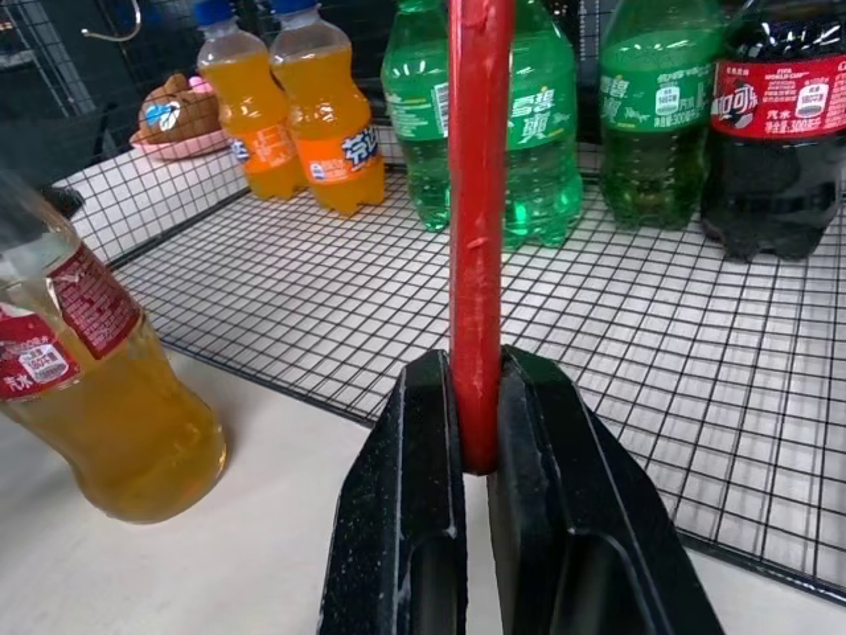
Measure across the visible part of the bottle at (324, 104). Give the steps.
Actual size ≈ 5.3 cm
Edges: (290, 115), (361, 94)
Size in the image = sqrt((361 - 290)^2 + (115 - 94)^2) = 74 px
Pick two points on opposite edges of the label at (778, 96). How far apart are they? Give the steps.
Actual size ≈ 3.1 cm
Edges: (777, 63), (780, 138)
Size in the image = sqrt((780 - 777)^2 + (138 - 63)^2) = 75 px
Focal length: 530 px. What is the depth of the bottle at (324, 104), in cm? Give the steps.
Depth = focal length * actual size / size in the image = 530 * 5.3 / 74 = 38.0 cm
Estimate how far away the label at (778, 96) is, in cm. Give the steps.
Depth = focal length * actual size / size in the image = 530 * 3.1 / 75 = 21.9 cm
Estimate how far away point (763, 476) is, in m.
0.177
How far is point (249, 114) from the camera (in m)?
0.421
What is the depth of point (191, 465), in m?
0.213
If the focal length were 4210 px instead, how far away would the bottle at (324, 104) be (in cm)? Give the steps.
Depth = focal length * actual size / size in the image = 4210 * 5.3 / 74 = 301.5 cm
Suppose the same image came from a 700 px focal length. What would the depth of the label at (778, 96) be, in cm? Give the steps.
Depth = focal length * actual size / size in the image = 700 * 3.1 / 75 = 28.9 cm
